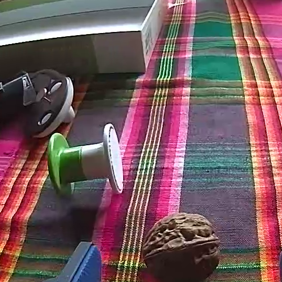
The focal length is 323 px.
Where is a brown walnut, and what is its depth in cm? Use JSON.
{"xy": [182, 251], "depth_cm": 11.2}
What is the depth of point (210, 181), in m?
0.162
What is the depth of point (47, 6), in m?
0.328
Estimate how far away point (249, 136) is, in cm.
18.3
